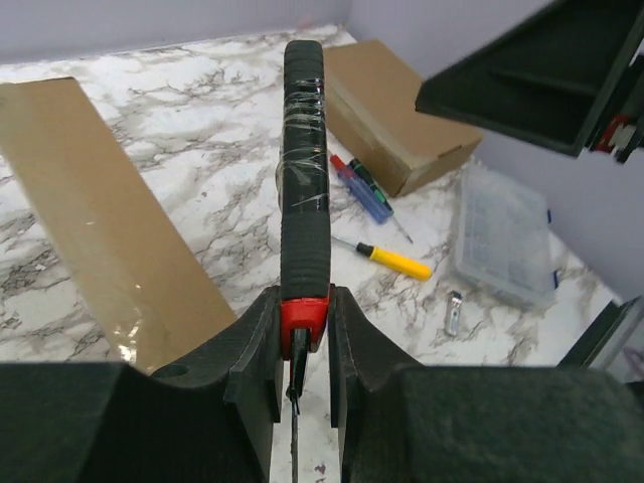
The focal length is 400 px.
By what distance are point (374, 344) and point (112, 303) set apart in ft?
0.55

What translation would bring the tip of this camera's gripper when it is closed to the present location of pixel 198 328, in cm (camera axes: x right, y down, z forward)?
(-6.1, 2.5, 6.1)

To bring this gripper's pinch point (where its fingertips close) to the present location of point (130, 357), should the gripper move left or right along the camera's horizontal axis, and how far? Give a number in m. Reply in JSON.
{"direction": "left", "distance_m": 0.090}

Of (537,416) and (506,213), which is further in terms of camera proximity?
(506,213)

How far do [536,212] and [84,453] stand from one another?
64.5 centimetres

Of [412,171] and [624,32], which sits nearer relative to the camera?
[624,32]

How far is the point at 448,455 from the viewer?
0.03m

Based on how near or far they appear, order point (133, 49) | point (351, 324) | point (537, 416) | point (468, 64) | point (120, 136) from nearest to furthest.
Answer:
point (537, 416) → point (351, 324) → point (468, 64) → point (120, 136) → point (133, 49)

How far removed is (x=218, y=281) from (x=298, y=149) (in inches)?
12.03

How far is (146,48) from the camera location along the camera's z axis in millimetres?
605

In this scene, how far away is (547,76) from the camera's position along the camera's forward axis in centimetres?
15.9

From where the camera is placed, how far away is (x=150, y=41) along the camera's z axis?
0.61 m

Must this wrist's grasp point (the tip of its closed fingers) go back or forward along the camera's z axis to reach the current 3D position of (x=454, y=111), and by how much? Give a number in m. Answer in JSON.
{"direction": "forward", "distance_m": 0.037}

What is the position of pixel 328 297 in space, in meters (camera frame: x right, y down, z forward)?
(0.001, 0.017, 0.130)

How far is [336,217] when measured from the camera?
1.716 feet

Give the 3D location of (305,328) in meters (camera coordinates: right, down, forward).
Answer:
(-0.006, 0.026, 0.127)

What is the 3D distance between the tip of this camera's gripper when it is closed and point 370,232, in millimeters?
384

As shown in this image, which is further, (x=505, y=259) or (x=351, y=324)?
(x=505, y=259)

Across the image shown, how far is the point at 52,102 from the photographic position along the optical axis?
26.4 centimetres

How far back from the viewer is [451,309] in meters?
0.48

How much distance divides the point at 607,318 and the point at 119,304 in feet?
2.09

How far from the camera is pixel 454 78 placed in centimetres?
18.4

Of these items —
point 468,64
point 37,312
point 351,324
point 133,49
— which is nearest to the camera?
point 351,324

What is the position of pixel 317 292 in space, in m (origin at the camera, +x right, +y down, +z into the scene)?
(-0.003, 0.015, 0.129)

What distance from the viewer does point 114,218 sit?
23.0cm

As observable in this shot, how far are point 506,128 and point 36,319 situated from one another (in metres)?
0.41

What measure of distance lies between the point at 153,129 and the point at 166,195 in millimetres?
113
